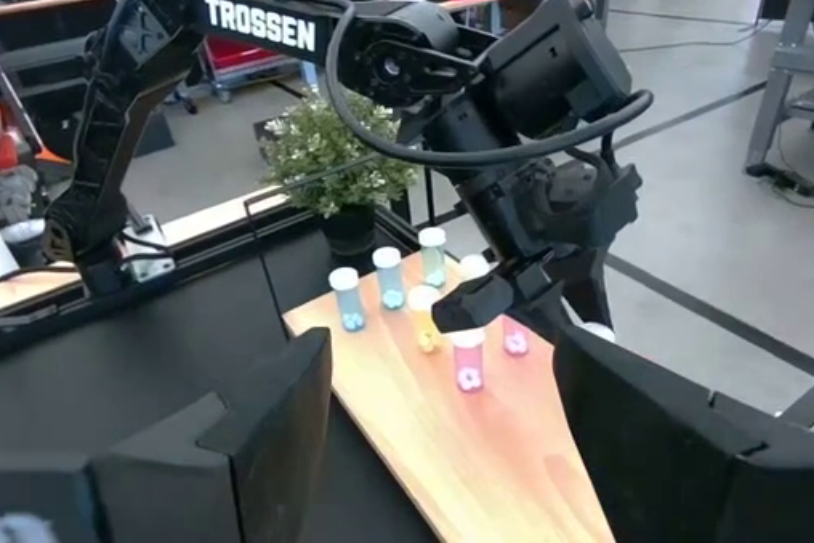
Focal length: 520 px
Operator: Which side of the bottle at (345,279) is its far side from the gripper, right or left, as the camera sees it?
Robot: left
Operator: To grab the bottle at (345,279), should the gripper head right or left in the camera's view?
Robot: left
